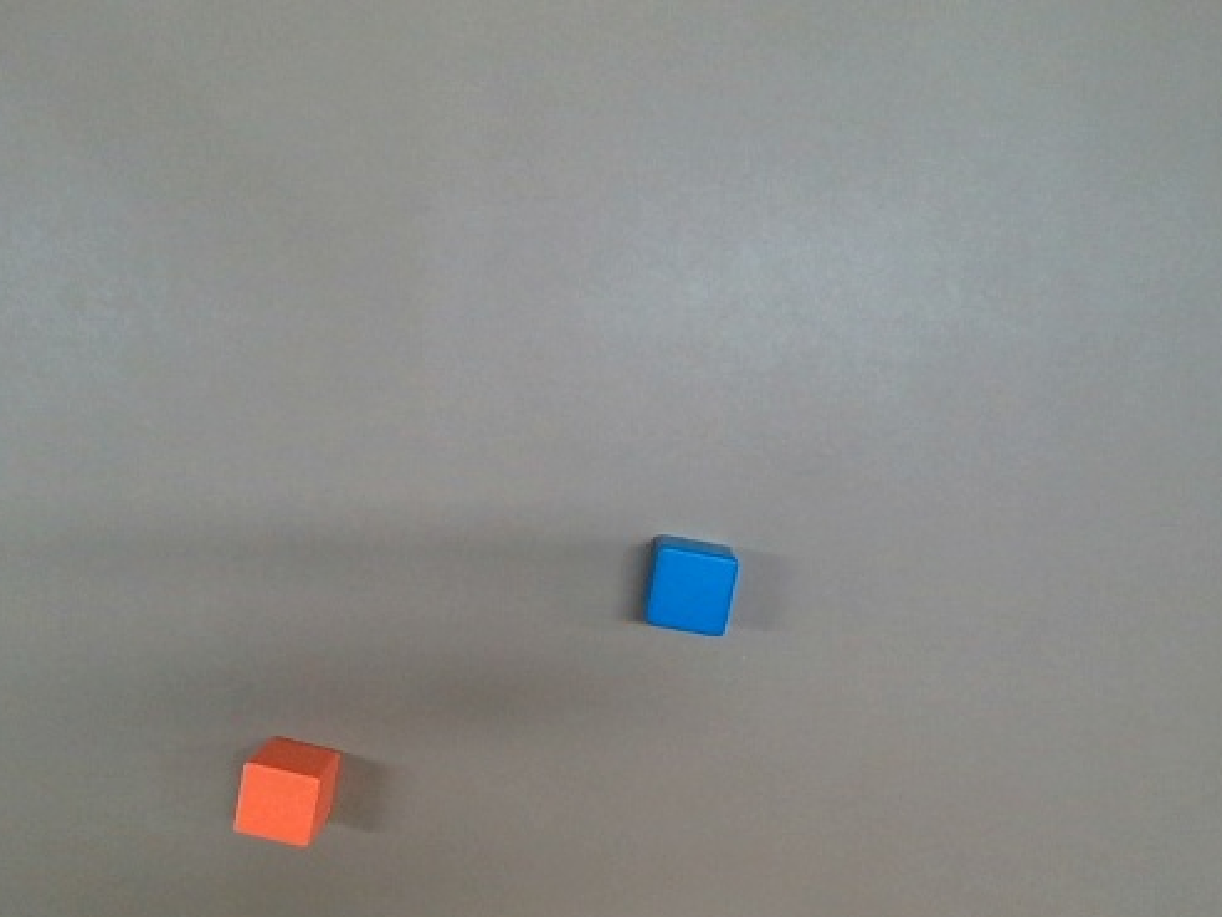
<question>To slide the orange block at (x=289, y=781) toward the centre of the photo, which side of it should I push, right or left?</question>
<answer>left</answer>
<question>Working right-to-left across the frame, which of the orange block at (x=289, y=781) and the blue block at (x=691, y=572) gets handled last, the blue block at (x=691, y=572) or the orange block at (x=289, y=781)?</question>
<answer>the orange block</answer>
